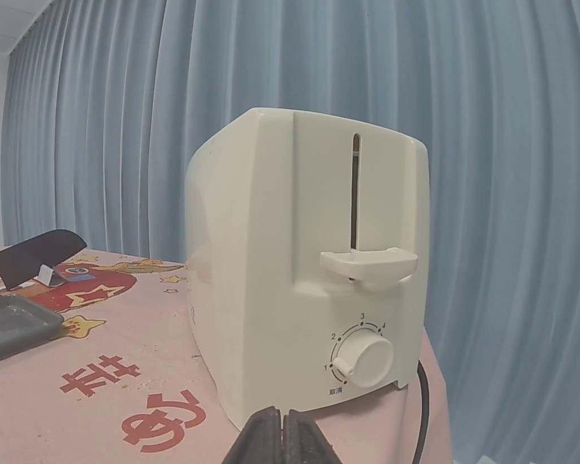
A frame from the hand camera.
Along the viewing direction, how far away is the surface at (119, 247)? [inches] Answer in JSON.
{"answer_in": 57}

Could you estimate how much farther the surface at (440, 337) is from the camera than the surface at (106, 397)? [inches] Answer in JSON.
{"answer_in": 26}

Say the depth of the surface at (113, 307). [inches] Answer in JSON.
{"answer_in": 12}

